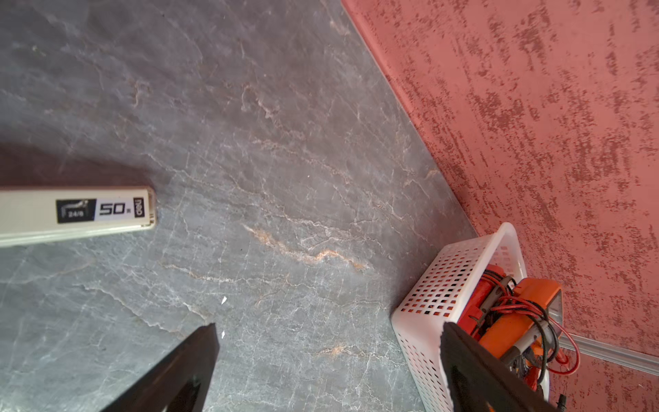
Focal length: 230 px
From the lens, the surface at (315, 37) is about 11.6 inches away.
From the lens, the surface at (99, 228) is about 5.6 inches away.
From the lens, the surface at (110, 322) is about 6.7 inches away.
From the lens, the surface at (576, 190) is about 14.7 inches away.
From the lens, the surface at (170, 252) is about 7.6 inches away.
